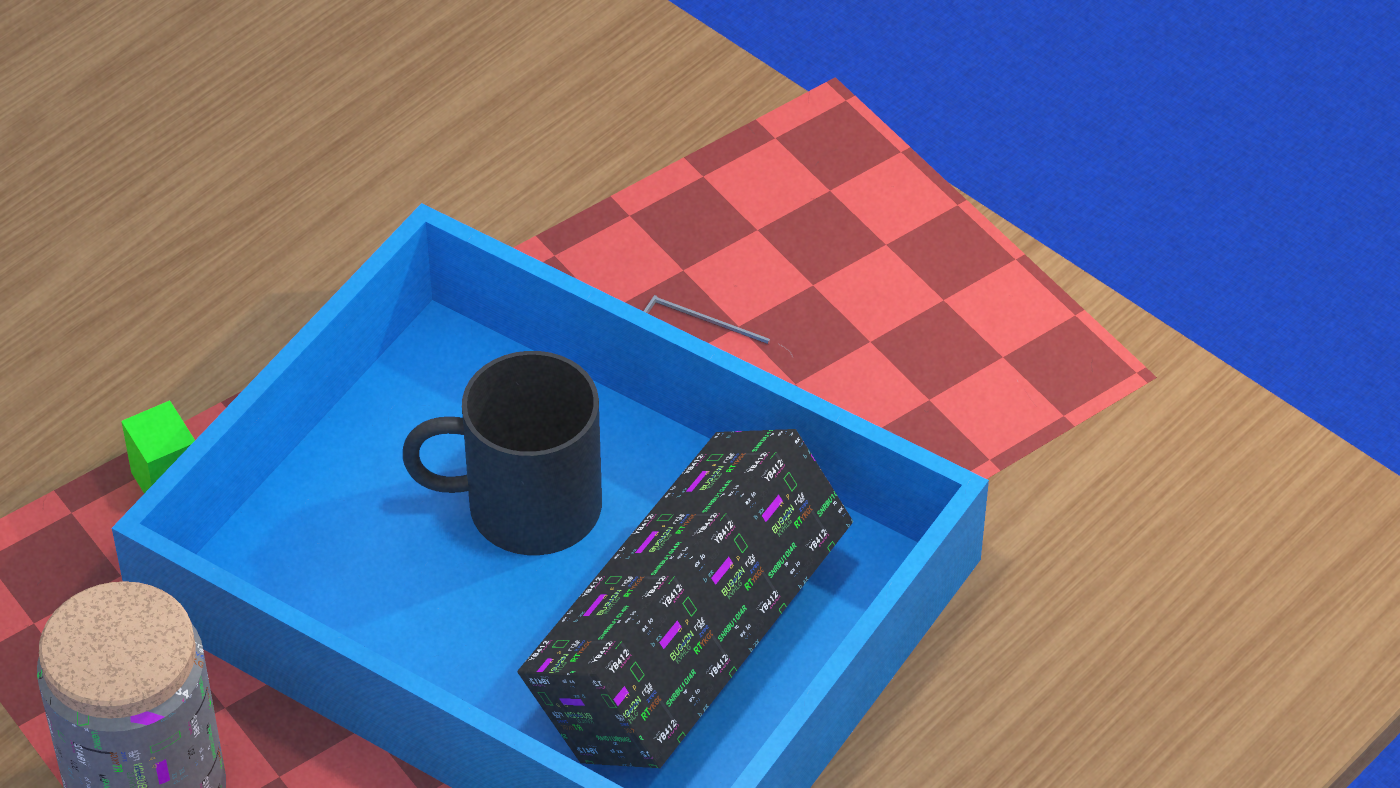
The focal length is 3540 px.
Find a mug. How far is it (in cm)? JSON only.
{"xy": [519, 483], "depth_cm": 203.2}
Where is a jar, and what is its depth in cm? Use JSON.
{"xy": [128, 692], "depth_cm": 184.7}
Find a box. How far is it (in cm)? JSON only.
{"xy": [686, 598], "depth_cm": 195.9}
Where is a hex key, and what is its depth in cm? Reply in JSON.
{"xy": [704, 318], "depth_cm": 220.4}
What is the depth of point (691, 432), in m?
2.14
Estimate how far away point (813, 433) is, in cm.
207.6
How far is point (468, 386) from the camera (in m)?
2.04
